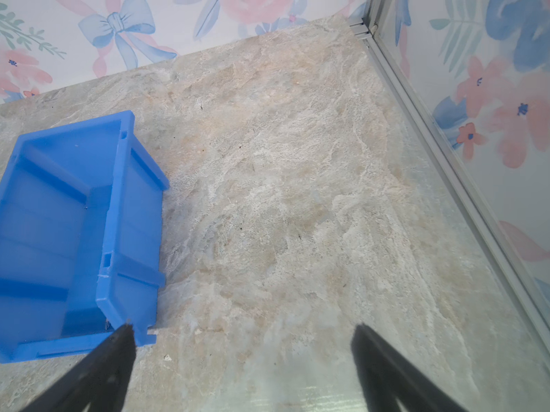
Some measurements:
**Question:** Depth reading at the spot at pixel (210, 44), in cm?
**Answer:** about 48.4 cm

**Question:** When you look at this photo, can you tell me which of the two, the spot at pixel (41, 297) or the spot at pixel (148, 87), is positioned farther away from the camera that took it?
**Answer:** the spot at pixel (148, 87)

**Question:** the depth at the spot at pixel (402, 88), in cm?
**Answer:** about 43.4 cm

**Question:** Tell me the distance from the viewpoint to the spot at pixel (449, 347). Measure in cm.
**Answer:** about 25.8 cm

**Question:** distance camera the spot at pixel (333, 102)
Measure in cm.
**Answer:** about 39.7 cm

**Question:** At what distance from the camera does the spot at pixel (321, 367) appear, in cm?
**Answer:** about 25.1 cm

